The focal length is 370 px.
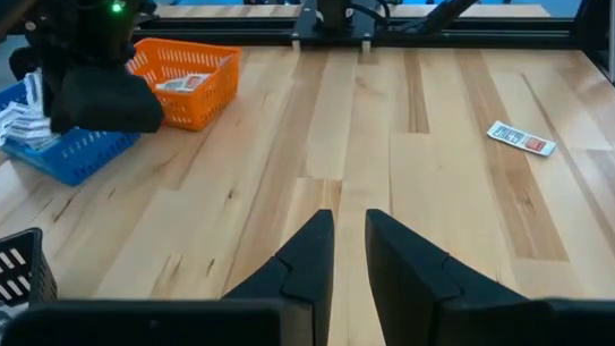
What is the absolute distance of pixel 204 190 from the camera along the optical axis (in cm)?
36.6

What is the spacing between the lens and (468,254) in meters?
0.29

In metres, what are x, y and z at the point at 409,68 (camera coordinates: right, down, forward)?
(0.147, -0.150, 0.521)

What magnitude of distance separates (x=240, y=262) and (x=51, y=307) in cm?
27.3

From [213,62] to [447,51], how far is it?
34.9 centimetres

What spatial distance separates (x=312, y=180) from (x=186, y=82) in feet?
0.81

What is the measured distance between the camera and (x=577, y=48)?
52.4cm

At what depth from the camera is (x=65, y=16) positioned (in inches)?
10.21

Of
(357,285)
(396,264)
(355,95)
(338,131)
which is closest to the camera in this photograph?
(396,264)

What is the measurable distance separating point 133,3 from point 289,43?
1.155 ft

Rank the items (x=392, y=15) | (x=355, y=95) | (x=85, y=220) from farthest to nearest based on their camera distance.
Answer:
1. (x=392, y=15)
2. (x=355, y=95)
3. (x=85, y=220)

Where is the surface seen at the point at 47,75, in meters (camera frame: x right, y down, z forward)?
(-0.195, -0.073, 0.276)

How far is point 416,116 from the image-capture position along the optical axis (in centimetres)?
43.2

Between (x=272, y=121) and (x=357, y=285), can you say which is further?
(x=272, y=121)

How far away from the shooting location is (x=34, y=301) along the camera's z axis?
0.23 m

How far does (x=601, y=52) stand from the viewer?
19.76 inches

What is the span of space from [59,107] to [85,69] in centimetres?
3.8

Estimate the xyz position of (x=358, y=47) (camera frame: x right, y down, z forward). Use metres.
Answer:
(0.082, -0.201, 0.579)

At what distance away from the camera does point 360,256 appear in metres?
0.30

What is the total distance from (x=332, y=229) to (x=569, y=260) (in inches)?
10.85

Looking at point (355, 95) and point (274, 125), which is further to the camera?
point (355, 95)

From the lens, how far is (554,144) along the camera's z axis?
1.230ft

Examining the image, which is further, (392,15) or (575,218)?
(392,15)
